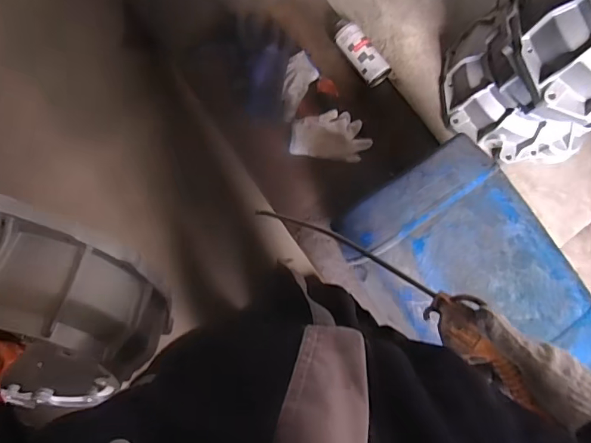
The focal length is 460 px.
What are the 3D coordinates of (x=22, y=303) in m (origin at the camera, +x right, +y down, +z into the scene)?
(-0.296, 0.088, 0.490)

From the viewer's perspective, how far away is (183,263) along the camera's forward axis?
131.6 cm

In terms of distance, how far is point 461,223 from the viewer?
0.760 metres

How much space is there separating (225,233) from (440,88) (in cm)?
67.7

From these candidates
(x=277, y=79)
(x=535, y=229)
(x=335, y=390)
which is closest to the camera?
(x=335, y=390)

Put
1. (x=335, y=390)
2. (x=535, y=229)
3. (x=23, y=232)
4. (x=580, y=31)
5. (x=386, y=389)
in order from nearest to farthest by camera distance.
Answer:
1. (x=335, y=390)
2. (x=386, y=389)
3. (x=23, y=232)
4. (x=580, y=31)
5. (x=535, y=229)

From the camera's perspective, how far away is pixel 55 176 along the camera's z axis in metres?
1.313

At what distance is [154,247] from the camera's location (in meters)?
1.308

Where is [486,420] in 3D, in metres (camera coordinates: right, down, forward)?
(0.095, 0.099, 0.231)

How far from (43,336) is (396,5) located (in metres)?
0.971

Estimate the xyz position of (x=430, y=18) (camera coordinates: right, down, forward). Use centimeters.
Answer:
(31.0, -46.7, 106.4)

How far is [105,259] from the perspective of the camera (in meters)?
0.547

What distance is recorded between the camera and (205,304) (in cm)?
130.0

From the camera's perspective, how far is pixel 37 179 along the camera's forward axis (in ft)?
4.281

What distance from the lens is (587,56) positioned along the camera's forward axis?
69.0cm

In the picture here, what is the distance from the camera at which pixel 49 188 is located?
1.297m

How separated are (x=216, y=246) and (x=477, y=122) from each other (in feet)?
2.464

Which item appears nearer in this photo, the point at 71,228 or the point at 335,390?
the point at 335,390

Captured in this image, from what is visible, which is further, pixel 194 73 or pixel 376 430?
pixel 194 73

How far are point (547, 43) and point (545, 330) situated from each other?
0.450 meters

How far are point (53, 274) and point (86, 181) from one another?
0.883 meters

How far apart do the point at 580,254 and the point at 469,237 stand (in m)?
0.437

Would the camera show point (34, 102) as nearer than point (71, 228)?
No
